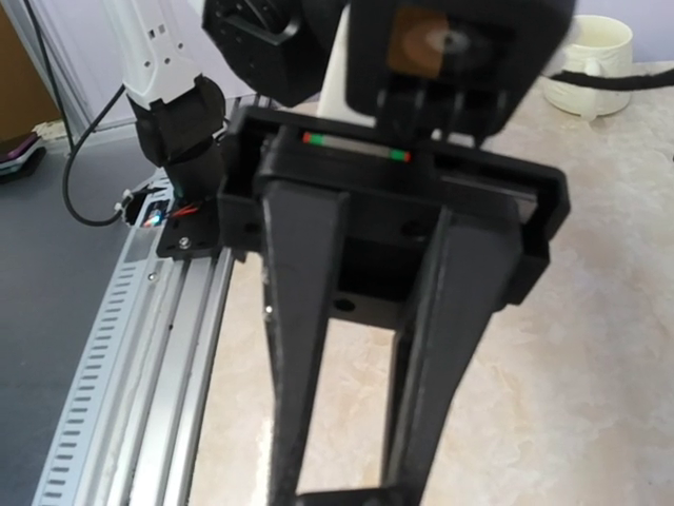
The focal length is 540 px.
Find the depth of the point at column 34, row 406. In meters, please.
Approximately 0.432 m.
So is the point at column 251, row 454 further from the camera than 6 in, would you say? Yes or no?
yes
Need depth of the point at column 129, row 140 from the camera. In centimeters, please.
72.6 cm, roughly.
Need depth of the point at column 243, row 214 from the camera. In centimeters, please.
Estimated at 15.9 cm.
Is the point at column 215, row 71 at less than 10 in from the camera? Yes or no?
no
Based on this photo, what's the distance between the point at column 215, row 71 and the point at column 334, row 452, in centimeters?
It comes to 56.5 cm.
